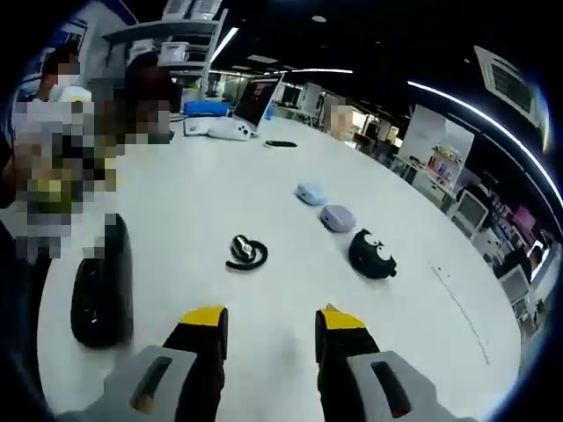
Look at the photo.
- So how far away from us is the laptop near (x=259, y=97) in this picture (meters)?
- 0.581 m.
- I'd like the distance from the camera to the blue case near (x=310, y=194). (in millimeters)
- 302 mm.
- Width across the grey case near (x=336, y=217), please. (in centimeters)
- 5.5 cm.
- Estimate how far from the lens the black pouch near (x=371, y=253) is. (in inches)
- 7.9 in.
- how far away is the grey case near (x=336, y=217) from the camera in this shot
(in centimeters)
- 25.9 cm.
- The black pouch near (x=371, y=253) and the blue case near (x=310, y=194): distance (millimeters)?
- 144 mm.
